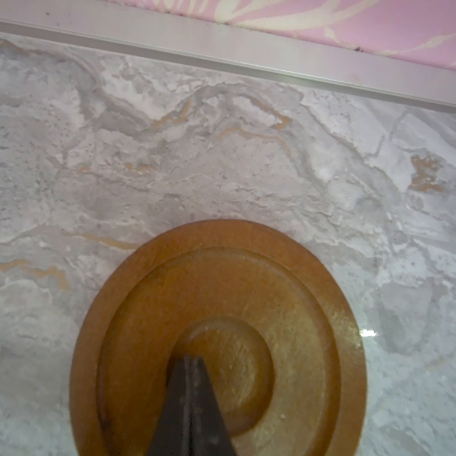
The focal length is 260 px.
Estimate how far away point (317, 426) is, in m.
0.095
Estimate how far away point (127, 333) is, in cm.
9.4
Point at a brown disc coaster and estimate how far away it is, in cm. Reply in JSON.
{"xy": [222, 292], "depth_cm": 9.6}
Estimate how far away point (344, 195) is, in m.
0.117
